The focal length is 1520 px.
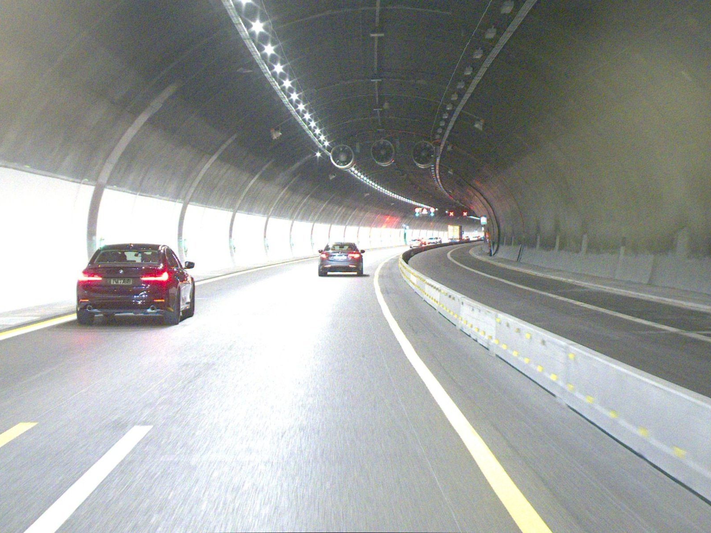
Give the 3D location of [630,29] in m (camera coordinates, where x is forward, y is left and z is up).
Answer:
(36.58, -6.59, 5.63)

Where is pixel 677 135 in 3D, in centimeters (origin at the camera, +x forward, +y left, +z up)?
(4209, -886, 358)

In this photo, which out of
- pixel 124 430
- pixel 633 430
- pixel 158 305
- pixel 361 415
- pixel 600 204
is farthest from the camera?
pixel 600 204

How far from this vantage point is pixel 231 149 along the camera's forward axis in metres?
63.1

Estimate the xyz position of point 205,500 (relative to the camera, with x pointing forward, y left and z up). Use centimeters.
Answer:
(902, 89, -138)

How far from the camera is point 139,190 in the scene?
48.2 meters

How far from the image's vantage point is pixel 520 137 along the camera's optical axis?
7186 centimetres

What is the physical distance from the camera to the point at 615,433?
12.0 meters

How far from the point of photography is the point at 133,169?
149ft

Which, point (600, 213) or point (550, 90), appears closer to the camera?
point (550, 90)

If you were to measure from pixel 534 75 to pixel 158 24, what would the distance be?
2077 centimetres

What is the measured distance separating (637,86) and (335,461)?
32704 mm

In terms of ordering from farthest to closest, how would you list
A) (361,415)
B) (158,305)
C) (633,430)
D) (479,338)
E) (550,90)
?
(550,90) > (158,305) > (479,338) > (361,415) > (633,430)

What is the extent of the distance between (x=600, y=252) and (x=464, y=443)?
168 feet

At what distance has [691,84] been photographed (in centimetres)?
3680

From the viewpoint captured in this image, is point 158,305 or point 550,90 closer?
point 158,305

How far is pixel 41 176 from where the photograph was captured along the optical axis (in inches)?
1341

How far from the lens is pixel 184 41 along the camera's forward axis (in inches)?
1474

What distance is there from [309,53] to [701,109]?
54.7 ft

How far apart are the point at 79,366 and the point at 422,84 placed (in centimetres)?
4854

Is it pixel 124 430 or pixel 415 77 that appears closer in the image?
pixel 124 430

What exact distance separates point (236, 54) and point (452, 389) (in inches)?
1172

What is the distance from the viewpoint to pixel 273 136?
7045cm
